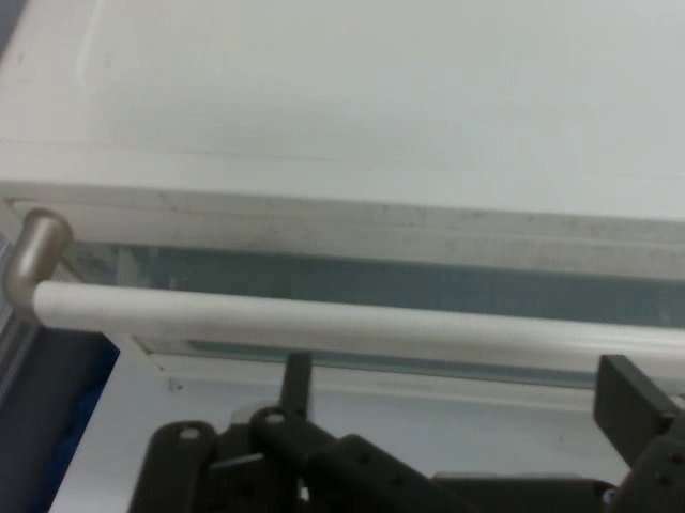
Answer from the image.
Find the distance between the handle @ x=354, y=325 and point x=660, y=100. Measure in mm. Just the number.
179
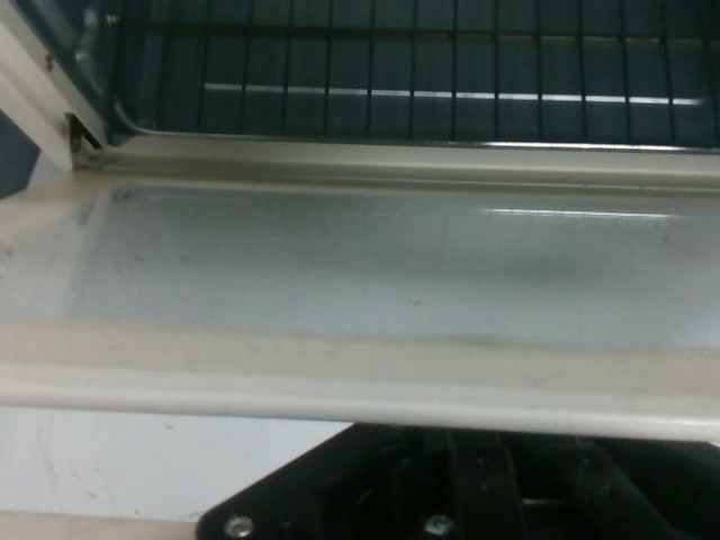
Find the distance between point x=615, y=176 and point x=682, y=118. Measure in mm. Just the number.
56
